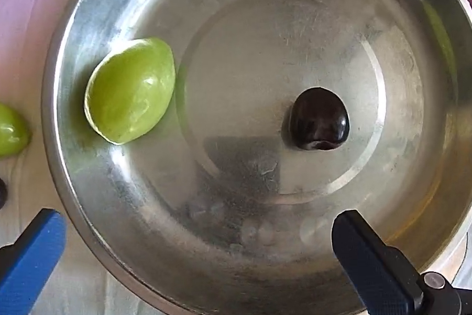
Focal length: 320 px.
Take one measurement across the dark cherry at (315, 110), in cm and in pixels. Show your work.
Real span ≈ 3.0 cm
Opposite edges: (315, 86), (315, 150)
Apparent span = 150 - 86 = 64 px
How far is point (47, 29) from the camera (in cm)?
18.4
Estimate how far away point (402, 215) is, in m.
0.14
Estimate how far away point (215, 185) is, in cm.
16.0
